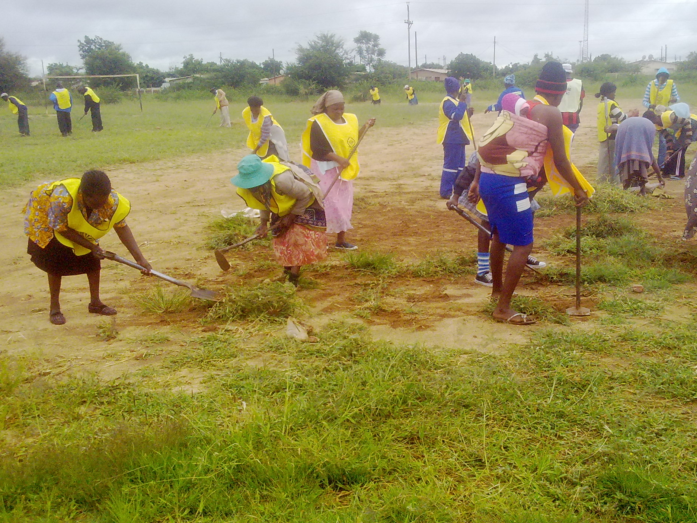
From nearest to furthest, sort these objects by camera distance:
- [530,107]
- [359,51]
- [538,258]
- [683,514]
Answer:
[683,514], [530,107], [538,258], [359,51]

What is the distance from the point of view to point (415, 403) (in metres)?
3.39

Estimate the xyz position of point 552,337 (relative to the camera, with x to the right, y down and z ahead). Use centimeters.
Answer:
(131, 49, 417)

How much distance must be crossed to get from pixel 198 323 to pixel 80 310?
113 centimetres

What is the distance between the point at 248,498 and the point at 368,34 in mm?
72989

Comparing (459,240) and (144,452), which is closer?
(144,452)

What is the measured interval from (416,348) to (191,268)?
10.1 feet

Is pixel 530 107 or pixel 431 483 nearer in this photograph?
pixel 431 483

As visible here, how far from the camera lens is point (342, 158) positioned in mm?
6439

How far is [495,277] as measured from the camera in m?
4.92

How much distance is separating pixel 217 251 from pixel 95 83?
113 feet

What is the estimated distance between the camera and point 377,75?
43.6 m

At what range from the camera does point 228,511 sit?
2758 mm

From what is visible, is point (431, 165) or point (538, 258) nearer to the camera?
point (538, 258)

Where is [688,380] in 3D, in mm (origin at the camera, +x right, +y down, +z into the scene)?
(1834, 641, 3468)

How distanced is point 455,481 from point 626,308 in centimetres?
244

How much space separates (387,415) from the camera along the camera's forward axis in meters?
3.35

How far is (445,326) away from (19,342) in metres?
2.96

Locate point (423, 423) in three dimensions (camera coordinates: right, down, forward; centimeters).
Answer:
(37, 78, 321)

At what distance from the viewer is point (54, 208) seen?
182 inches

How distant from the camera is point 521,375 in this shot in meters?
3.72

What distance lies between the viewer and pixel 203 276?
617cm

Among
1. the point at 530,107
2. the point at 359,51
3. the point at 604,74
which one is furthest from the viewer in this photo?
the point at 359,51
